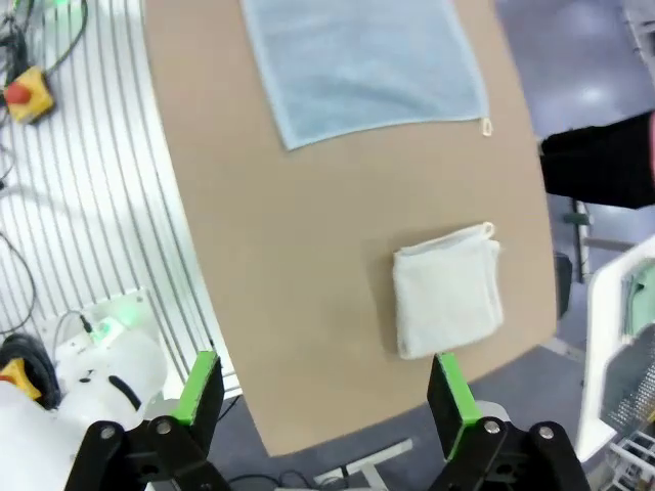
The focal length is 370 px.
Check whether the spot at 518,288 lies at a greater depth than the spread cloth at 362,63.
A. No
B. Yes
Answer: B
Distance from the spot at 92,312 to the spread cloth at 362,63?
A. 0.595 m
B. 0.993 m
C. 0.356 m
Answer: A
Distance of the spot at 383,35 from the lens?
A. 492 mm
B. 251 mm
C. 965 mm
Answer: A
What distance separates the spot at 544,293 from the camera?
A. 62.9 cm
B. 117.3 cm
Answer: A
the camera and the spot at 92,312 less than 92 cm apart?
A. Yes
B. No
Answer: A
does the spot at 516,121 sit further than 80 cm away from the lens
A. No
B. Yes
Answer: A
